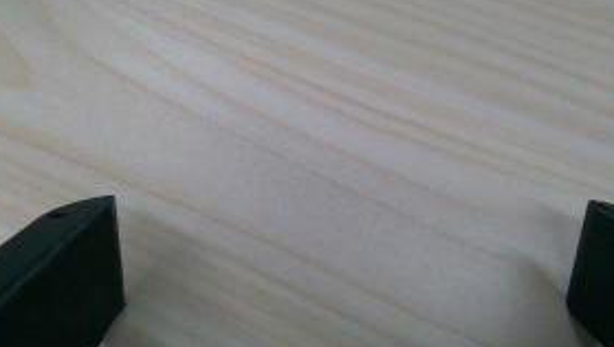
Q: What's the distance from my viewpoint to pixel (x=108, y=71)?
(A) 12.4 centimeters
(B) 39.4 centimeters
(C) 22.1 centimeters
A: A
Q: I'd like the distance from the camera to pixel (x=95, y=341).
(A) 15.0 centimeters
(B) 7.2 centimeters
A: B
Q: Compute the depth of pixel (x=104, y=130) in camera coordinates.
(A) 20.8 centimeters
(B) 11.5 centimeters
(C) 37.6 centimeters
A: B
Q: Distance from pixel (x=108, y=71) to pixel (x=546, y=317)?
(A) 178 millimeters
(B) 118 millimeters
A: B
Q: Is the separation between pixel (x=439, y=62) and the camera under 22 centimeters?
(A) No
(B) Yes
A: B
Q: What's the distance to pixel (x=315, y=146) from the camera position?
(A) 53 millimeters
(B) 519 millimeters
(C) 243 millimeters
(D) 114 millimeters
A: D
